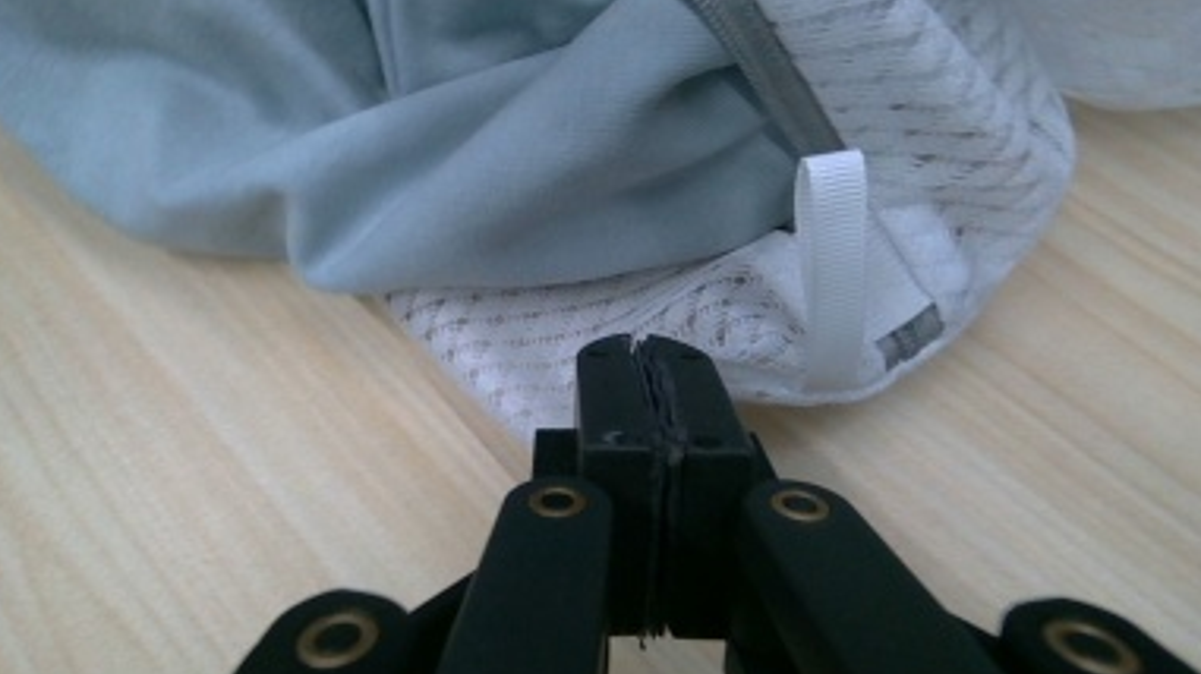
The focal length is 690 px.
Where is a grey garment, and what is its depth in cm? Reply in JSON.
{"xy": [405, 124], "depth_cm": 12.0}
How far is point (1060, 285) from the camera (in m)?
0.139
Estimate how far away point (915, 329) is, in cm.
10.0
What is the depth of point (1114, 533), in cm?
12.2
